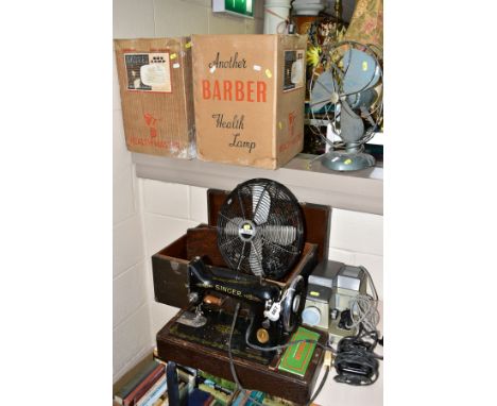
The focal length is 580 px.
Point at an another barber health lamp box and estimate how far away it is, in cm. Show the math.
Position in the image: (249, 98)
Endpoints: (246, 35), (252, 165)
Apparent size = √((252 − 246)² + (165 − 35)²) = 130 px
Real size ≈ 42.0 cm
Distance = focal length × real size / apparent size = 580 × 42.0 / 130 = 187.4 cm
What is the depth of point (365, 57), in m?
1.79
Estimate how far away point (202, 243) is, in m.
2.19
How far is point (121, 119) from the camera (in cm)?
217.8
